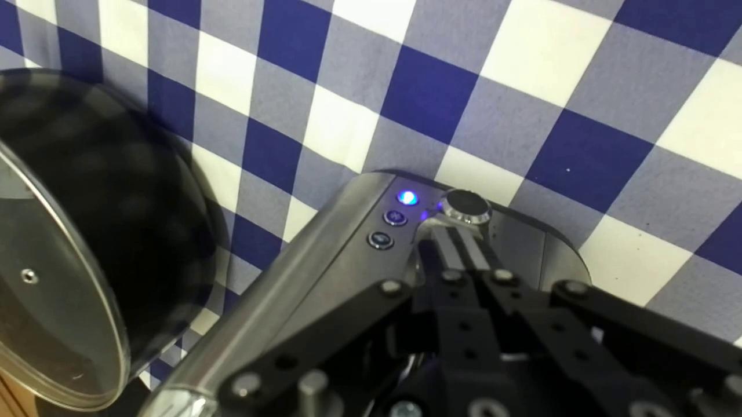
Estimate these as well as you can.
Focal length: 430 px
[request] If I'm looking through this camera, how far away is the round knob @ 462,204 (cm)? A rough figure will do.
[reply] Around 20 cm.
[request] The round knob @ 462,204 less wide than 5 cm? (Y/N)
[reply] Y.
